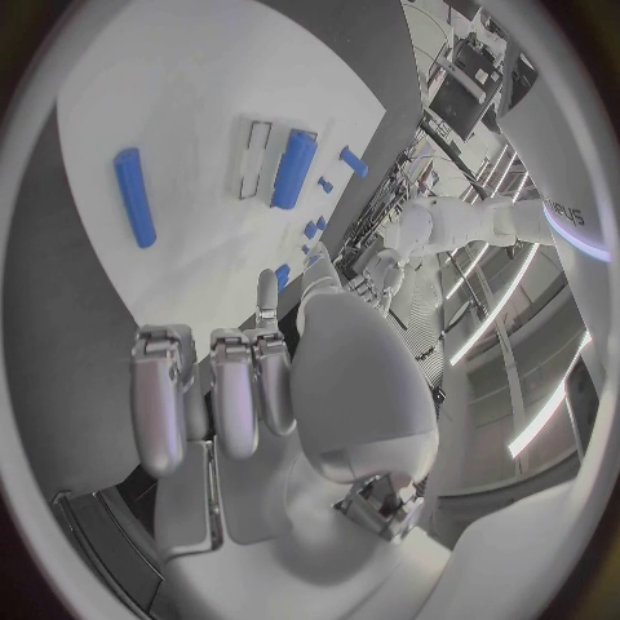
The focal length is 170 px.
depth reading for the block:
135 mm
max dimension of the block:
63 mm
